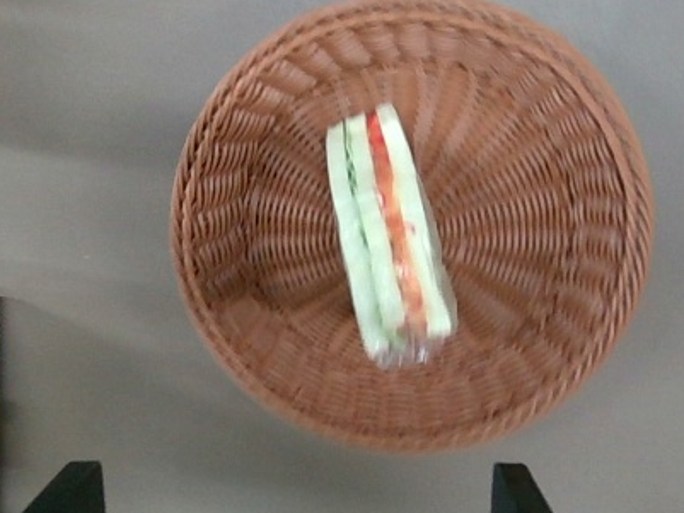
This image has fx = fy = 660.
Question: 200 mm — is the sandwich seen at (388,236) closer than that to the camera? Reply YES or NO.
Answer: NO

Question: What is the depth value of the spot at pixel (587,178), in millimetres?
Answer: 407 mm

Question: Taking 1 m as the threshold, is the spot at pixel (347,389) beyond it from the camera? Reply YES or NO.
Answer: NO

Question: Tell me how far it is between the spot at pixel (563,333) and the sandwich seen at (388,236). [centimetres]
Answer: 15.2 cm

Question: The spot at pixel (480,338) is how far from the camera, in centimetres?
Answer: 46.3 cm

